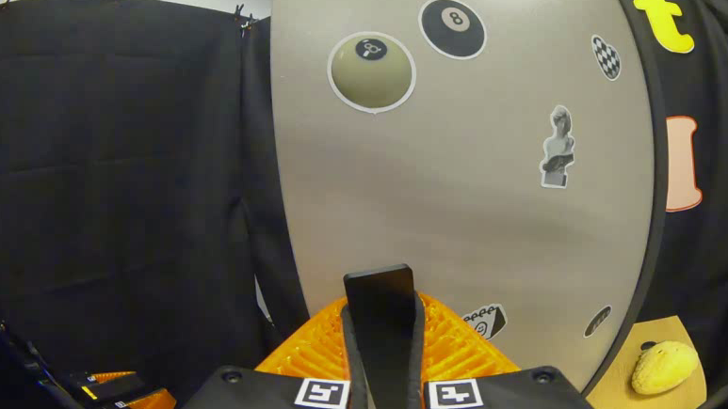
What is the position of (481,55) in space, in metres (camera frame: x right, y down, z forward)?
(0.066, -0.095, 0.141)

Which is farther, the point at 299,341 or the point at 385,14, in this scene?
the point at 385,14

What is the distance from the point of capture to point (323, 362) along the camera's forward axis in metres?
0.10

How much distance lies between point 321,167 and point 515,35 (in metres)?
0.15

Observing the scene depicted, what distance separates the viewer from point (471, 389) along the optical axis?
2.67 inches

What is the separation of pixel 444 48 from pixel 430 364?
168 millimetres

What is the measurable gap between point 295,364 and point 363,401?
3.3 cm

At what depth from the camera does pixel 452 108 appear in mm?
145

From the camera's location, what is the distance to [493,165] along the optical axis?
0.15 meters

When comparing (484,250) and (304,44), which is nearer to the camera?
(304,44)

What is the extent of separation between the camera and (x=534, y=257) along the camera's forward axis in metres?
0.17

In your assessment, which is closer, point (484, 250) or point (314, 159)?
point (314, 159)

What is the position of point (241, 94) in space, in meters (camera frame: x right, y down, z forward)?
(-0.216, -0.209, 0.459)

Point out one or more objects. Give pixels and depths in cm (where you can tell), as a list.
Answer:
- yellow ball (661, 368)
- stickered door (461, 186): 15.4 cm

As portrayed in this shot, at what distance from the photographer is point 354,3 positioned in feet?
0.42

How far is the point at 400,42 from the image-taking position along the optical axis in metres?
0.14

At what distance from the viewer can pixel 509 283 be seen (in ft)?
0.57

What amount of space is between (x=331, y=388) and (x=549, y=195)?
0.17 m
